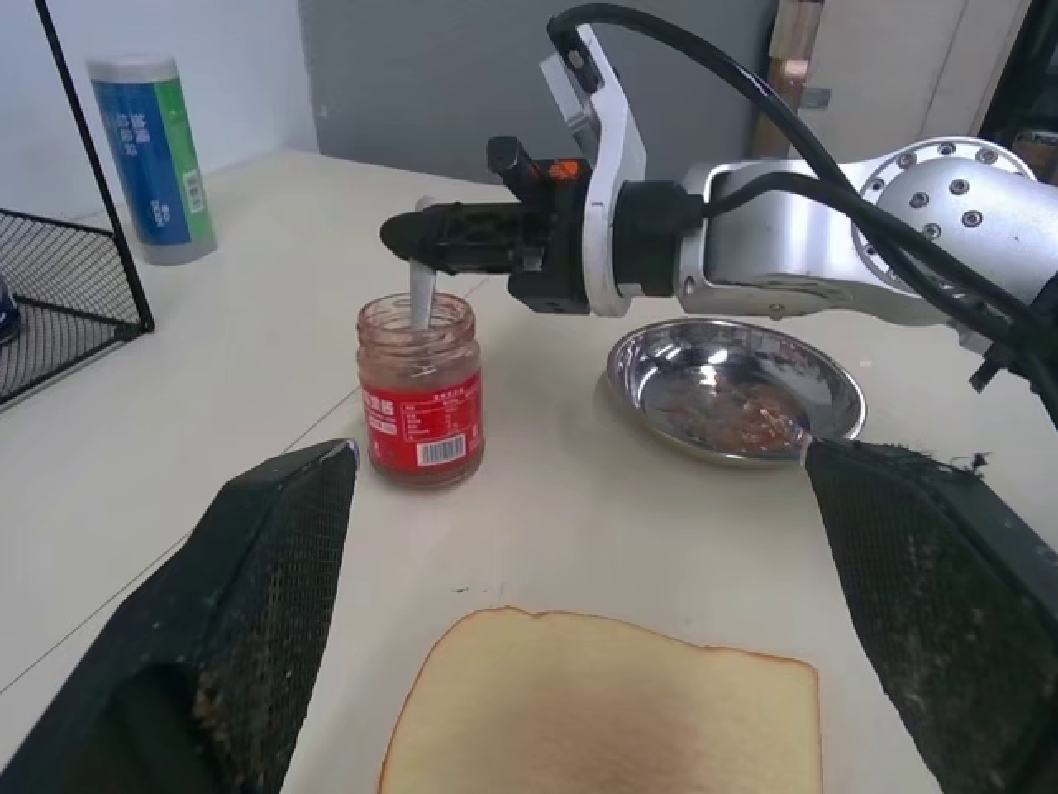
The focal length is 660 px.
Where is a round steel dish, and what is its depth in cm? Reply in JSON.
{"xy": [736, 392], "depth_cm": 38.0}
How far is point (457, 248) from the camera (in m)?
0.287
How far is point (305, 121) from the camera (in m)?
0.821
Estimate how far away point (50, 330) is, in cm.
42.1
